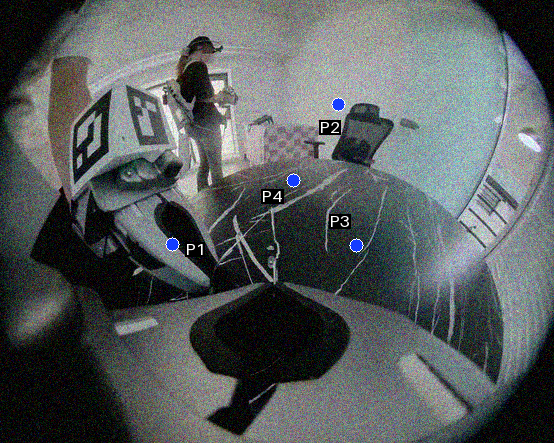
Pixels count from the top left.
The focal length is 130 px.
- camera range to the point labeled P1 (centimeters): 9.0
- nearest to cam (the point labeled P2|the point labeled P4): point labeled P4
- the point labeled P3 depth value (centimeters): 17.6
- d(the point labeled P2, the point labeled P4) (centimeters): 185.2
